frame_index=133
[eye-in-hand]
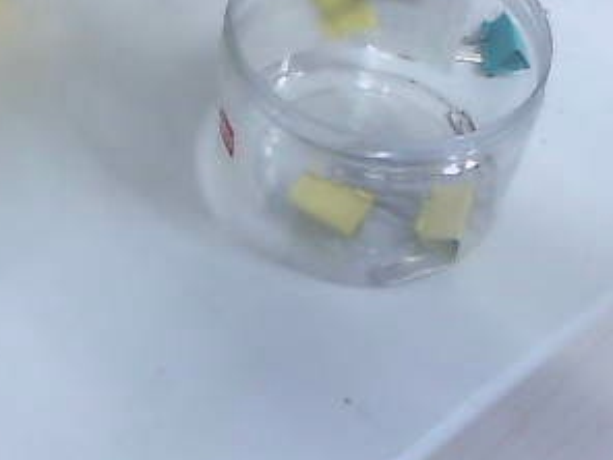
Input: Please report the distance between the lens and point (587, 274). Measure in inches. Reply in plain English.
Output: It's 12.2 in away.
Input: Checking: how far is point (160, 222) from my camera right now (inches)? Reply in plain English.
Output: It's about 12.1 in away.
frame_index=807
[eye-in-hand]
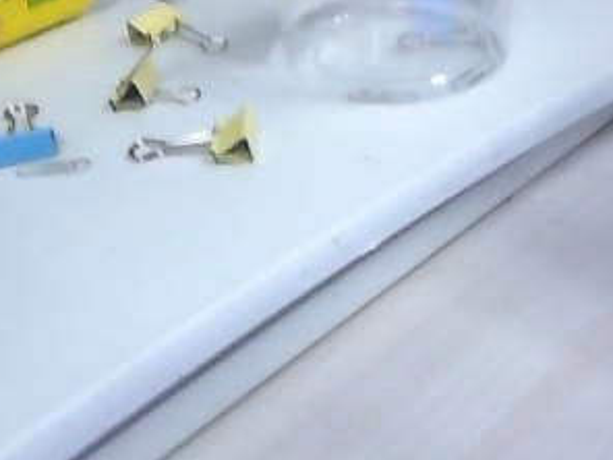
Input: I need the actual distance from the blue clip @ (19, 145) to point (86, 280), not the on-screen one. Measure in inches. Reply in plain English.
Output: I'd say 3.5 in.
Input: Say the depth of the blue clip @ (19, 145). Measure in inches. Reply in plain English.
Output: Roughly 14.3 in.
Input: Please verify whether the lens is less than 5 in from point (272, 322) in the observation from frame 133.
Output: No.
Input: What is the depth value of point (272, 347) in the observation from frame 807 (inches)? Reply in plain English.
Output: That's 12.5 in.
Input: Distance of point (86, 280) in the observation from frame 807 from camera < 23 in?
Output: Yes.
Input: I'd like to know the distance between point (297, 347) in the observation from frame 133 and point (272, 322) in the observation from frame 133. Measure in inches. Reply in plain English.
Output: Estimated: 0.5 in.
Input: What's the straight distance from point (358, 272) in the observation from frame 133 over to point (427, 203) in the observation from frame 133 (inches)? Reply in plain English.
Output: The distance is about 1.3 in.
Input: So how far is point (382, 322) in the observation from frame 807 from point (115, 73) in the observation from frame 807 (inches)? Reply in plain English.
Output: About 6.7 in apart.
